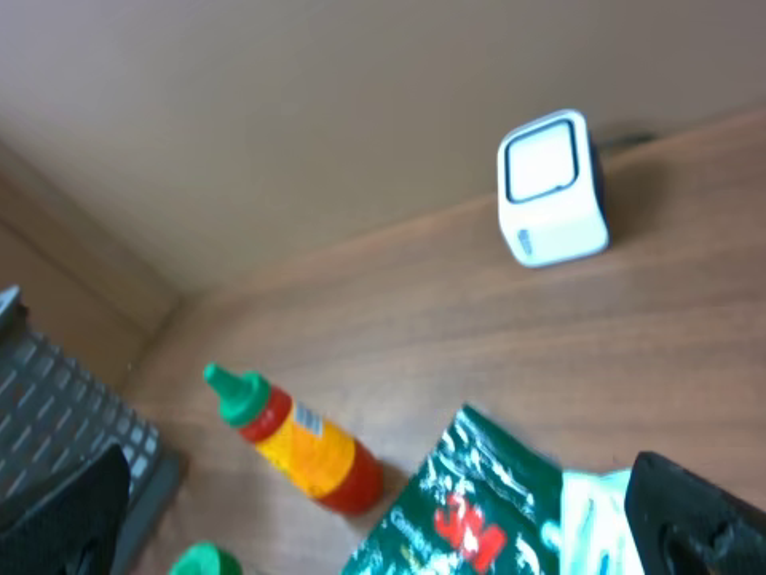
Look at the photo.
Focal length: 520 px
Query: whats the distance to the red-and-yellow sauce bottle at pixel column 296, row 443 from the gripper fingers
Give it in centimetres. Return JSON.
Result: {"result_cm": 30.8}
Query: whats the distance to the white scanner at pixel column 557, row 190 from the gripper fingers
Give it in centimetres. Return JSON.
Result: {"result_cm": 42.9}
